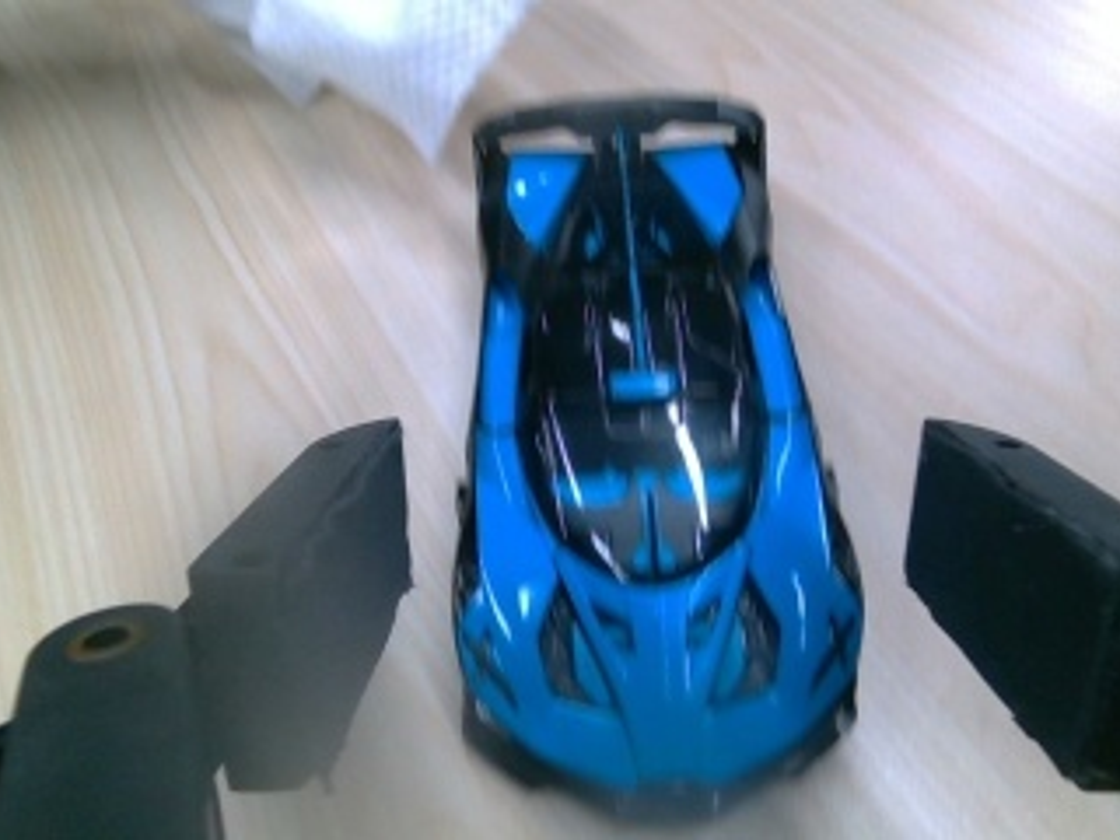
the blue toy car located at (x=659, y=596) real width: 61 mm.
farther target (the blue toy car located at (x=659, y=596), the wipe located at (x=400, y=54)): The wipe.
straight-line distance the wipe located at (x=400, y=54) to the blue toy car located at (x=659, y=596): 148 mm.
